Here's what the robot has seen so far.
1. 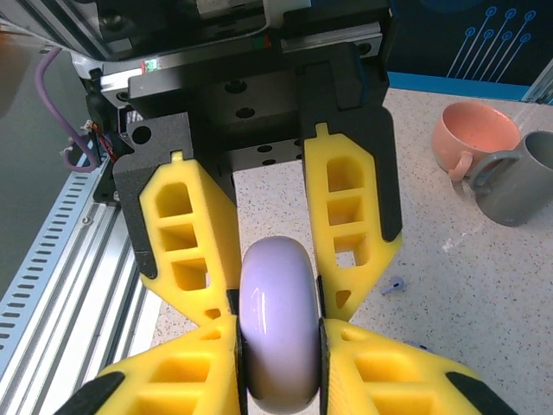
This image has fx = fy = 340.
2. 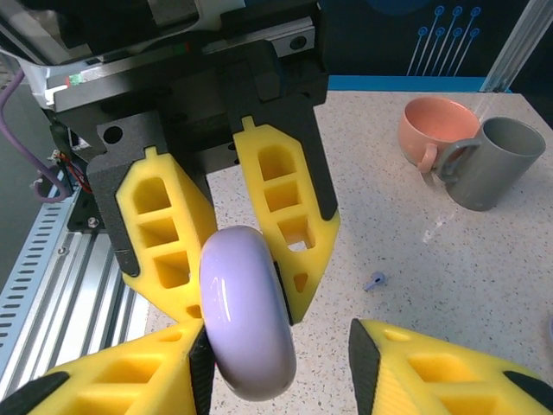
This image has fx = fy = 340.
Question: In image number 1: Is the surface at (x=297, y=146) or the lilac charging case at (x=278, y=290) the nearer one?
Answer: lilac charging case at (x=278, y=290)

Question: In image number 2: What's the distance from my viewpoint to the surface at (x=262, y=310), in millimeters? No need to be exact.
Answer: 80

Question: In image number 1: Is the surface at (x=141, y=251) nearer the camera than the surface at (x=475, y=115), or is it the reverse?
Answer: surface at (x=141, y=251)

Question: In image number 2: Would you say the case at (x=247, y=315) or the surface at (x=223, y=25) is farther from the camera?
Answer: surface at (x=223, y=25)

